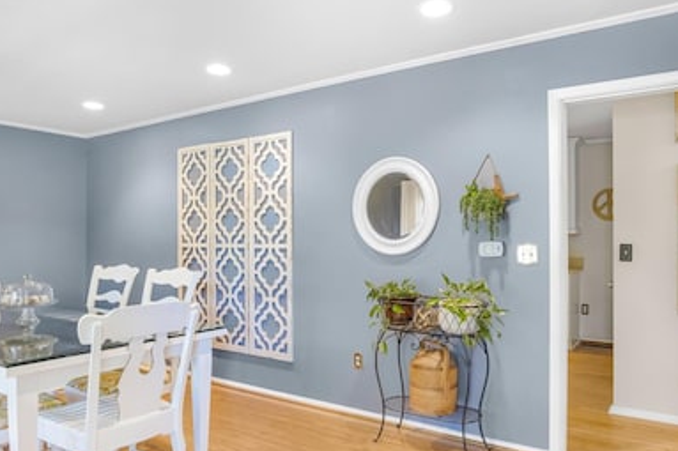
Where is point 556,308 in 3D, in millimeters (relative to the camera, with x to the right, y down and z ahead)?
(1211, 464, 2874)

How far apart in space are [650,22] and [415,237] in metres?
1.73

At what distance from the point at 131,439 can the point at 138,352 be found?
1.33 feet

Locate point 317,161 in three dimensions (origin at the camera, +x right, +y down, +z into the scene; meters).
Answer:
(-0.15, -0.46, 3.92)

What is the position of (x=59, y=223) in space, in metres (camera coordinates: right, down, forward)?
(-2.84, -0.01, 5.55)

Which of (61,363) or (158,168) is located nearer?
(61,363)

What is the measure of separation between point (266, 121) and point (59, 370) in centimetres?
258

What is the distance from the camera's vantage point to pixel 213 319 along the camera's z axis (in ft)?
14.8

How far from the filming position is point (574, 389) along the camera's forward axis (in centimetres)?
427

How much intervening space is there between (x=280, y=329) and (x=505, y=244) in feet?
6.14

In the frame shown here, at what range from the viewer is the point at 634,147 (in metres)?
3.69

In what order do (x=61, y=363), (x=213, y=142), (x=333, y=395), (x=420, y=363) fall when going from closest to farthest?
(x=61, y=363), (x=420, y=363), (x=333, y=395), (x=213, y=142)

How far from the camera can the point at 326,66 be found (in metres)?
3.55

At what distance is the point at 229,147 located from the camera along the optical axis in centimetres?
446

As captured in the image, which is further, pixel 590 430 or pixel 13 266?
pixel 13 266

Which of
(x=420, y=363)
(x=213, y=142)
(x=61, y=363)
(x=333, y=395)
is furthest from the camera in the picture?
(x=213, y=142)

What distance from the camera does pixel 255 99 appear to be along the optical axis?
4.30m

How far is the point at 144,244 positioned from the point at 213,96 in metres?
1.71

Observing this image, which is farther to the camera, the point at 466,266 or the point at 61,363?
the point at 466,266

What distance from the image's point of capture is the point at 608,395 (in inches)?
160

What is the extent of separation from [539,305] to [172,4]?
2.49 m

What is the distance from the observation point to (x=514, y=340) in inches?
119

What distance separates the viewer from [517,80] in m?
3.05
